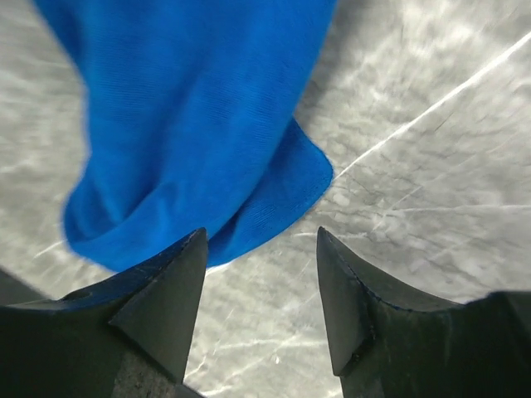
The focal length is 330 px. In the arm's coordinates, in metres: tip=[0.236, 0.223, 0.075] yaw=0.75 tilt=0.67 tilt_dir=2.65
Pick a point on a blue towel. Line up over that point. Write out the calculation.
Blue towel: pixel (194, 82)
Going straight down, the gripper lands at: (287, 205)
Error right in the picture ≈ -0.049 m
Error up in the picture ≈ 0.073 m
Picture right, in the arm's axes = (cos(yaw), sin(yaw)) = (cos(0.75), sin(0.75)) = (0.732, 0.682)
Picture up, in the arm's axes = (-sin(yaw), cos(yaw)) = (-0.682, 0.732)
Move = error right × picture right + error up × picture up = -0.049 × (0.732, 0.682) + 0.073 × (-0.682, 0.732) = (-0.086, 0.020) m
New position = tip + move = (0.236, 0.223) + (-0.086, 0.020) = (0.150, 0.243) m
Length of the move = √((-0.086)² + 0.020²) = 0.088 m
Lined up before moving (within 0.02 m)? 0.088 ≥ 0.02, so no
